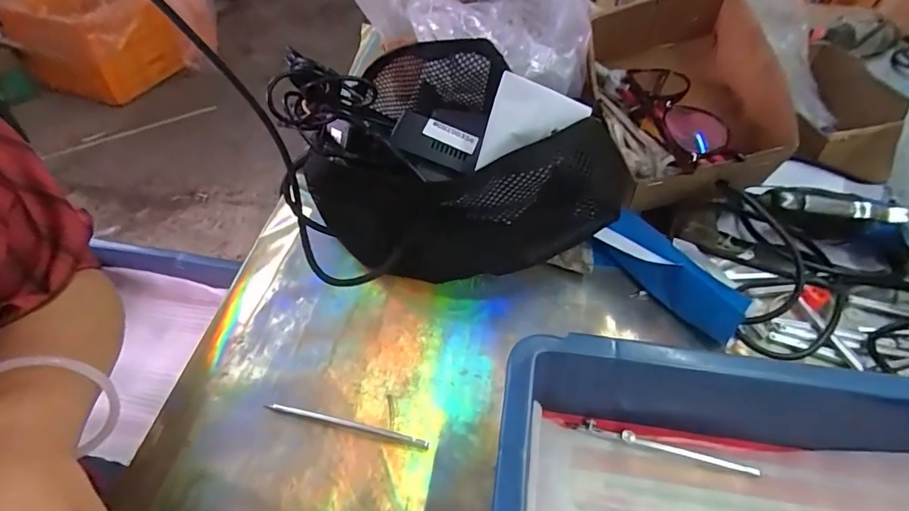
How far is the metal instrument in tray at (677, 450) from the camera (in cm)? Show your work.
Endpoints: (578, 423), (761, 475)
True size ≈ 11.2 cm
Size in the image = √((761 - 578)² + (475 - 423)²) = 190 px
Focal length ≈ 500 px
Depth = focal length × true size / size in the image = 500 × 11.2 / 190 = 29.5 cm
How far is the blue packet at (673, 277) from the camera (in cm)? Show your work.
Endpoints: (606, 228), (739, 327)
True size ≈ 11.8 cm
Size in the image = √((739 - 606)² + (327 - 228)²) = 166 px
Depth = focal length × true size / size in the image = 500 × 11.8 / 166 = 35.5 cm
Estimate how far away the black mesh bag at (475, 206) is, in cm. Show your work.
Endpoints: (304, 167), (626, 167)
True size ≈ 24.9 cm
Size in the image = 626 - 304 = 322 px
Depth = focal length × true size / size in the image = 500 × 24.9 / 322 = 38.7 cm
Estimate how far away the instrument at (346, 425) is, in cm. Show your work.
Endpoints: (269, 404), (429, 446)
True size ≈ 10.3 cm
Size in the image = √((429 - 269)² + (446 - 404)²) = 165 px
Depth = focal length × true size / size in the image = 500 × 10.3 / 165 = 31.2 cm
